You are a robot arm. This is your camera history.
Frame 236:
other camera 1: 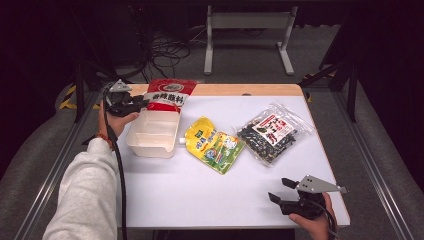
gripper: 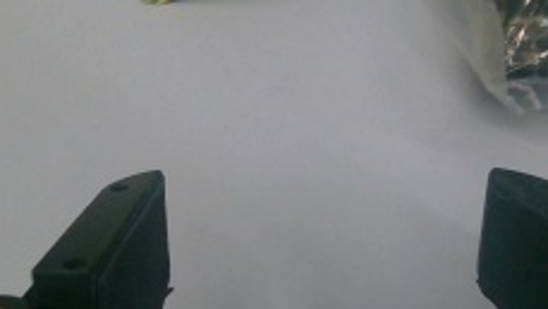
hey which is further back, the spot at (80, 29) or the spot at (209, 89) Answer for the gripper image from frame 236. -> spot at (80, 29)
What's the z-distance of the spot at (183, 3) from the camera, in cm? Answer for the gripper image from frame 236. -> 22.4
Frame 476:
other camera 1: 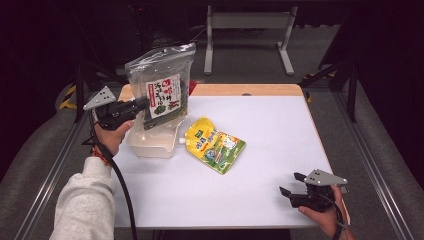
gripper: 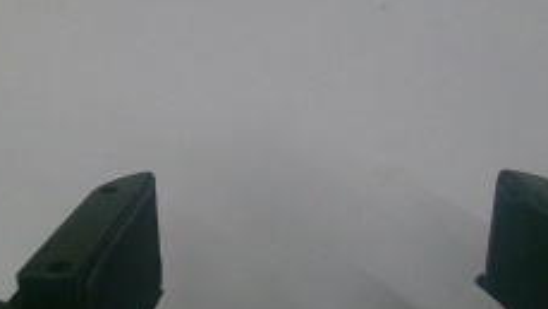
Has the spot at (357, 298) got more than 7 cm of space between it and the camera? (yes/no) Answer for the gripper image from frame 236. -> Yes.
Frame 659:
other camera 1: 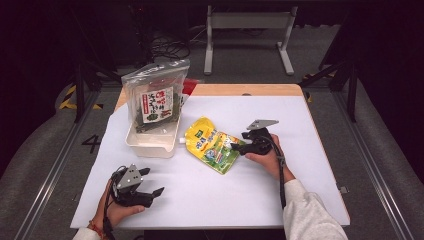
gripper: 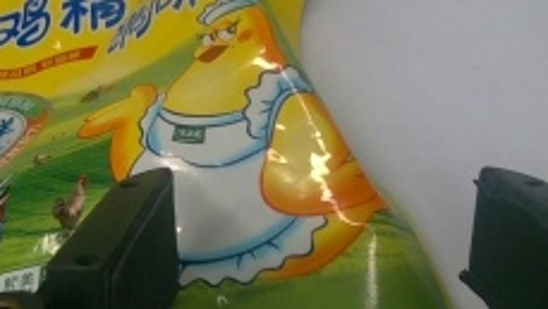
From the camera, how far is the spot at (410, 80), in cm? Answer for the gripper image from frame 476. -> 16.1
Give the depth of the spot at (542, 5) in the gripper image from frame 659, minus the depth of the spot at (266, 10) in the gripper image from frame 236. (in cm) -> -4.7
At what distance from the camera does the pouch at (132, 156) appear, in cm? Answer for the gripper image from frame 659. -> 11.7
